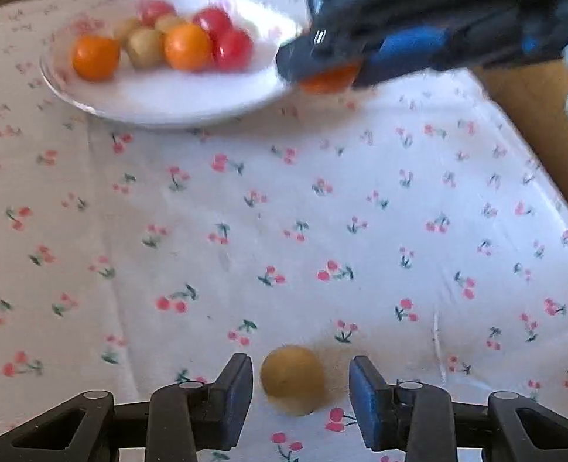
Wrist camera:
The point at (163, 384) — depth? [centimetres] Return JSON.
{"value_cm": 17.6}
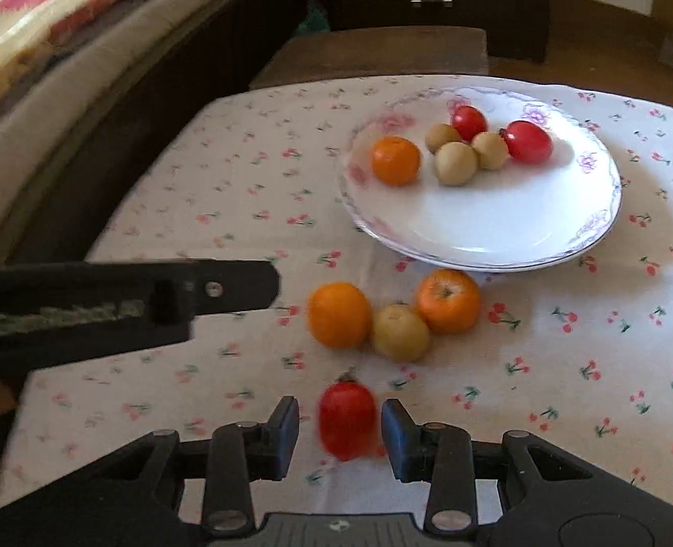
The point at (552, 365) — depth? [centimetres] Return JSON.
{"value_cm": 17.1}
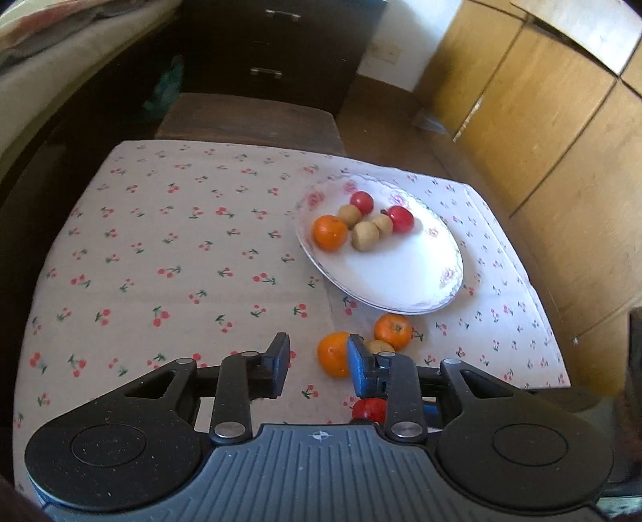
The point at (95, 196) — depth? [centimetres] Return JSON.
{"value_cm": 24.5}
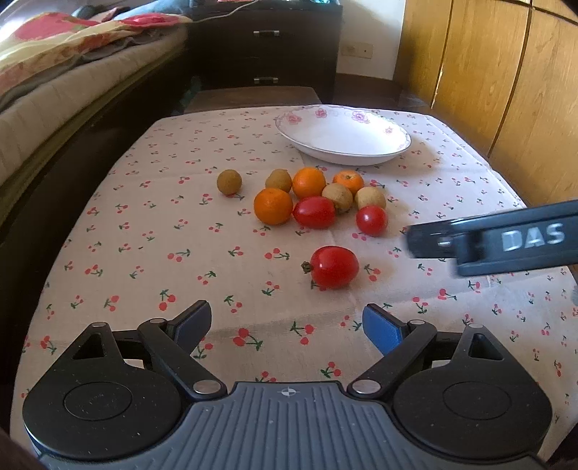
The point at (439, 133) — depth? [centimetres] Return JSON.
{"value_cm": 43.1}
